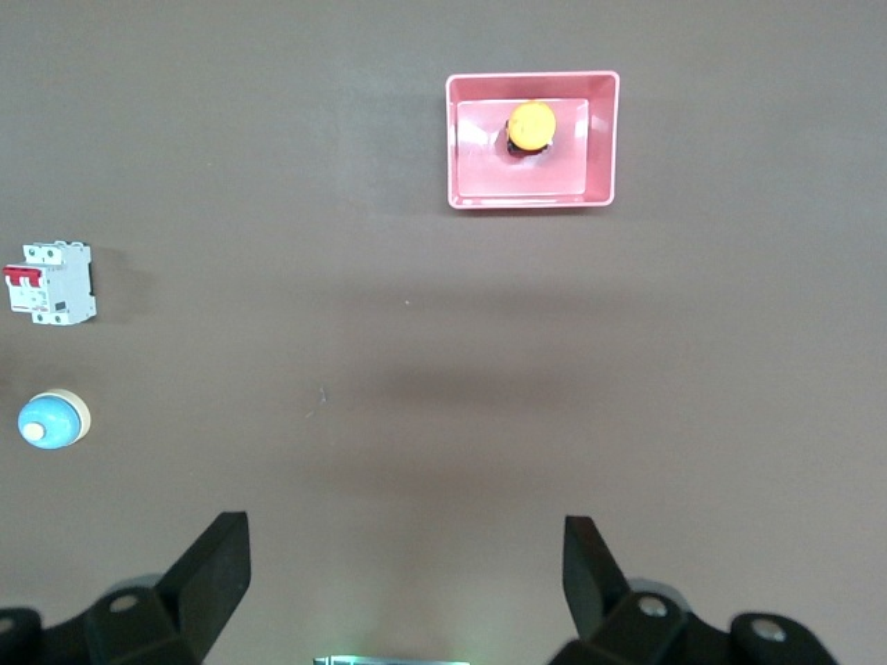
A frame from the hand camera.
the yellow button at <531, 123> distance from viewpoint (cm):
43.4
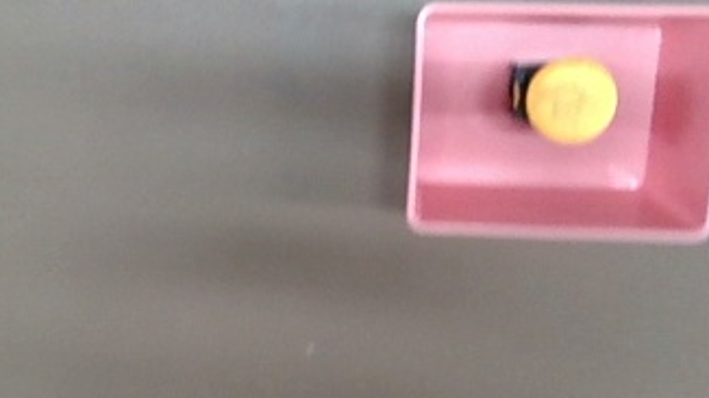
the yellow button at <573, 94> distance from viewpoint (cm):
37.7
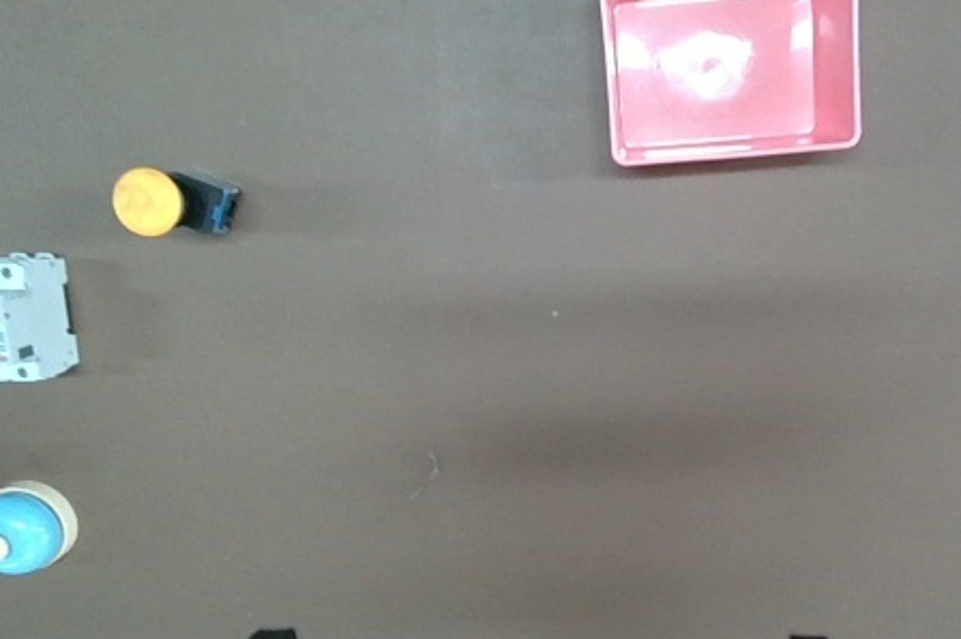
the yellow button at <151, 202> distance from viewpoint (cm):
47.2
